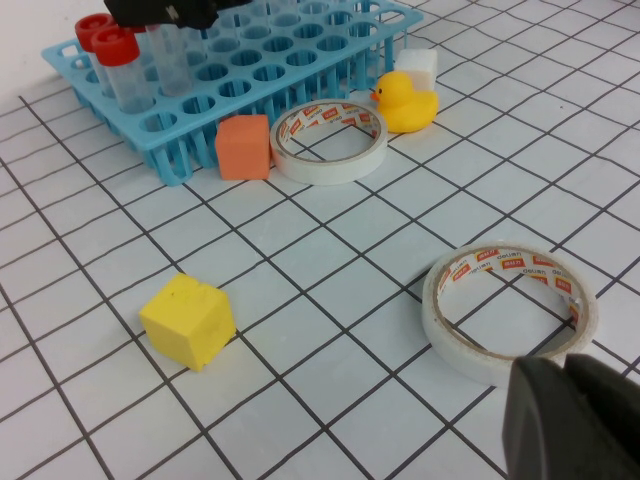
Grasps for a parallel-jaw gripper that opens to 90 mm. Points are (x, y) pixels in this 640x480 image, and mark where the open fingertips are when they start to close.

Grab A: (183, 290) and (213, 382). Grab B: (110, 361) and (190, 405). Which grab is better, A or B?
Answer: A

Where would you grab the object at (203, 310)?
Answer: [[131, 345], [251, 309]]

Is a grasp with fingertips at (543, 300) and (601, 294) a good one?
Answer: Yes

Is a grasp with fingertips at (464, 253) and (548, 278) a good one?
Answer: No

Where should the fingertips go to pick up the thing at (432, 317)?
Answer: [[406, 288], [465, 301]]

